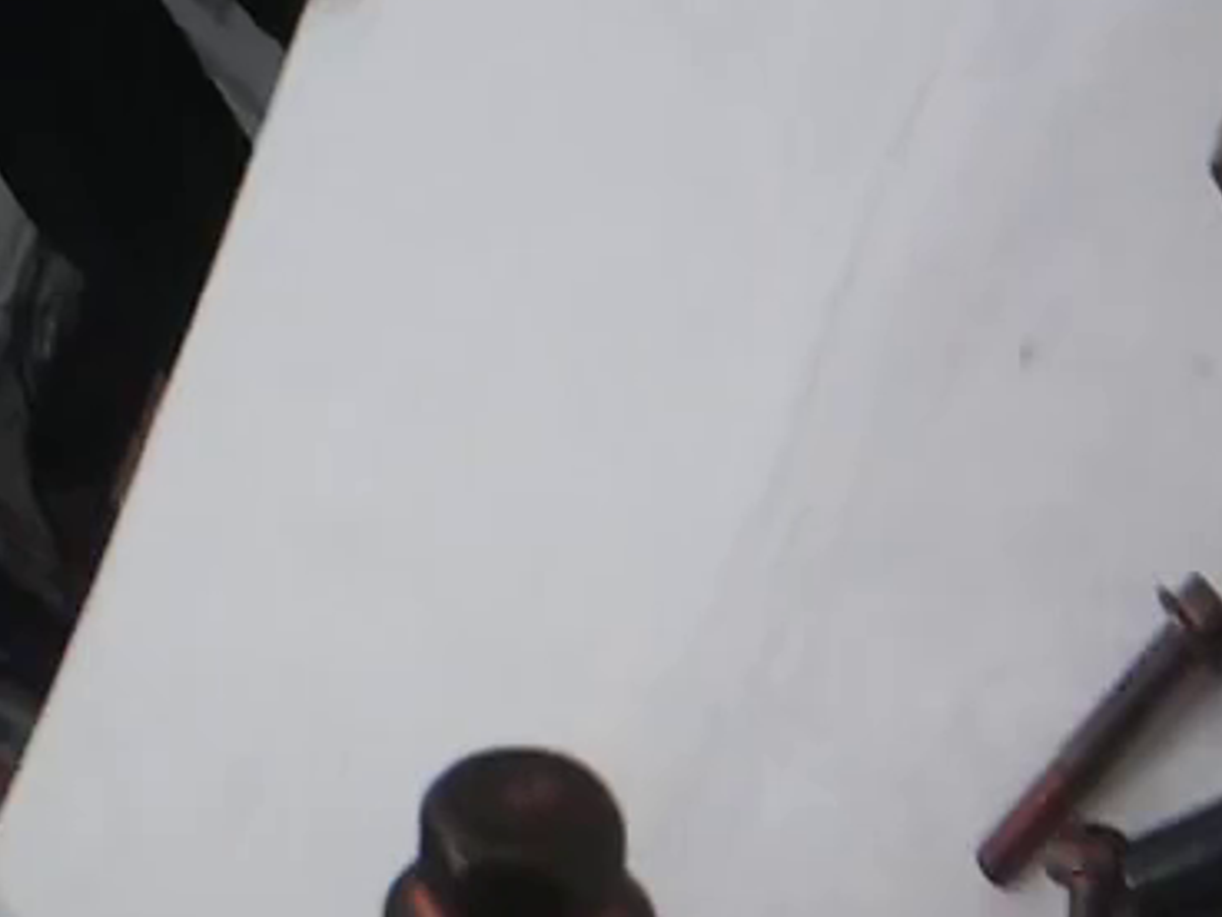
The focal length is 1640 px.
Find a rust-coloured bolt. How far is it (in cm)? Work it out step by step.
Pixel: (1197, 632)
Opposite edges: (977, 853), (1216, 594)
Size in the image = √((1216 - 977)² + (853 - 594)²) = 352 px
Actual size ≈ 7.2 cm
Depth = focal length × actual size / size in the image = 1640 × 7.2 / 352 = 33.5 cm
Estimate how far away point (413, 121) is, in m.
0.643
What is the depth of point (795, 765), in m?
0.412
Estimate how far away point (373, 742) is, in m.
0.523
